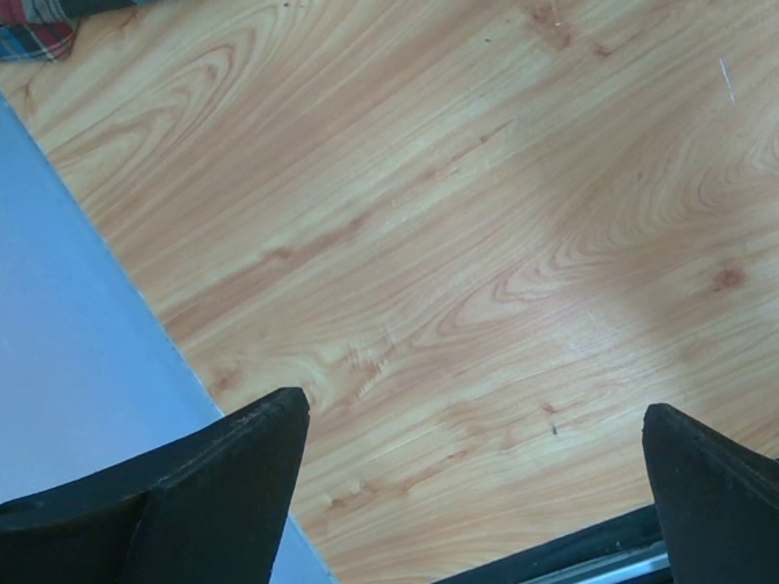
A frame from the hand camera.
The plaid cloth seen at (3,30) lies ahead of the gripper tips, along the gripper axis, by 269 mm.
Horizontally, the plaid cloth seen at (3,30) is offset from the gripper to the left.
